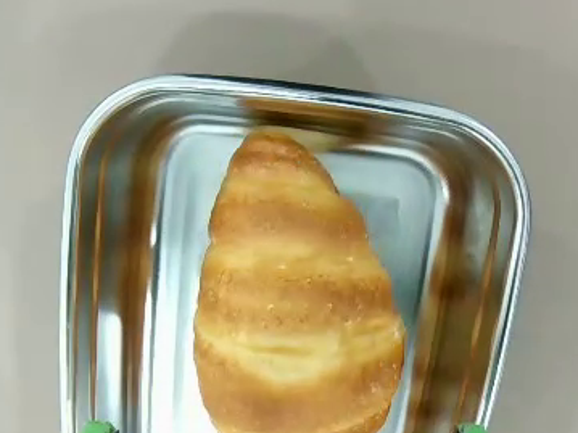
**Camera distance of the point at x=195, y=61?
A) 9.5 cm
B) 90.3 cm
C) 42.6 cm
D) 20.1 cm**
D

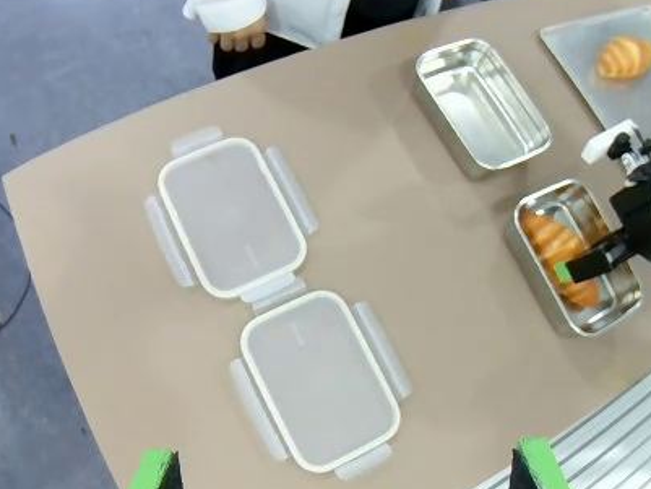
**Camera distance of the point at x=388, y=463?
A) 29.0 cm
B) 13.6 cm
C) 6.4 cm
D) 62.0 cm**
D

